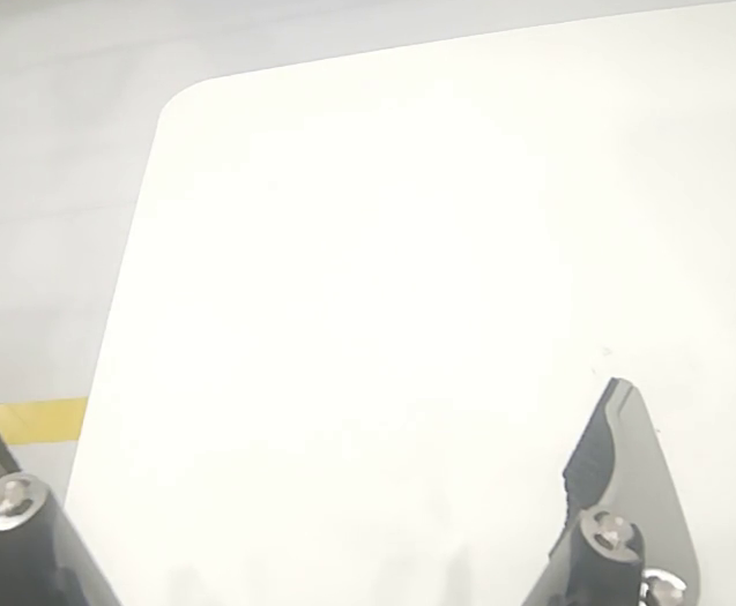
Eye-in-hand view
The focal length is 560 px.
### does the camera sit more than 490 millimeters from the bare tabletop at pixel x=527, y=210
nope

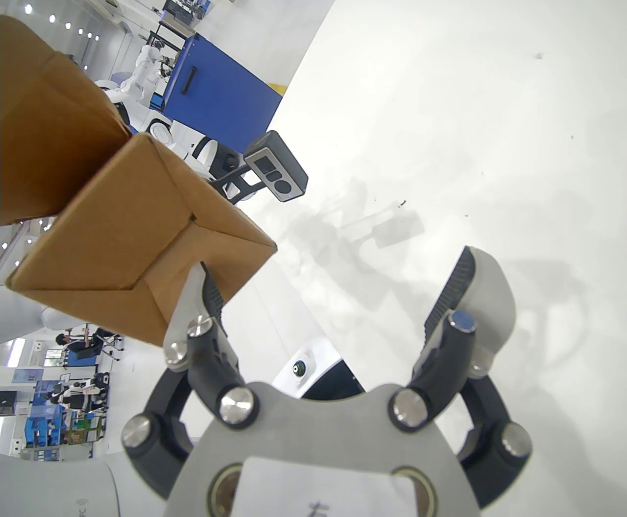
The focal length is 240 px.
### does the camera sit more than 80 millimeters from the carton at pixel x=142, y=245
yep

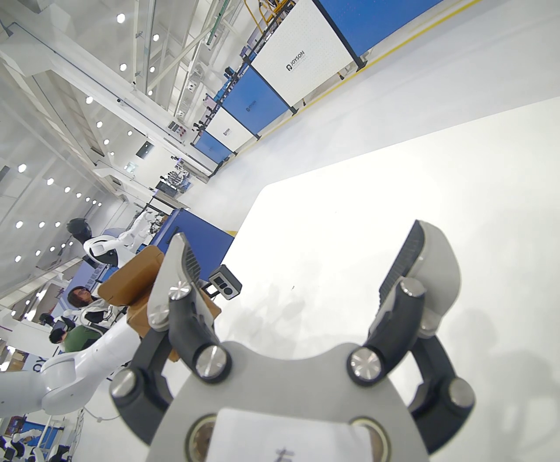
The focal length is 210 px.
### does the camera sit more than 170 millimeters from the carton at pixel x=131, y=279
yep

